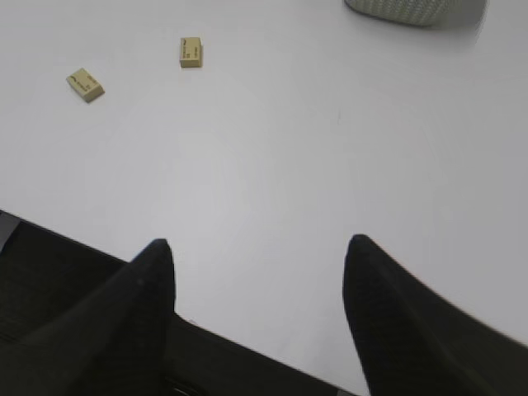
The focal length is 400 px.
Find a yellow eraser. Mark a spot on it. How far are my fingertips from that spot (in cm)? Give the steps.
Where the fingertips would meet: at (261, 267), depth ~ 12.1 cm
Yellow eraser: at (81, 82), depth ~ 40.7 cm
Forward = object depth - fingertip depth = 40.7 - 12.1 = 28.6 cm
Right of the fingertips ~ -18.3 cm
Down from the fingertips ~ -12.6 cm
Distance = sqrt(forward**2 + right**2 + down**2) = sqrt(28.6**2 + (-18.3)**2 + (-12.6)**2) = 36.2 cm
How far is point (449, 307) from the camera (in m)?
0.082
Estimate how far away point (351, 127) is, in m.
0.396
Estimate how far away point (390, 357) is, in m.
0.087
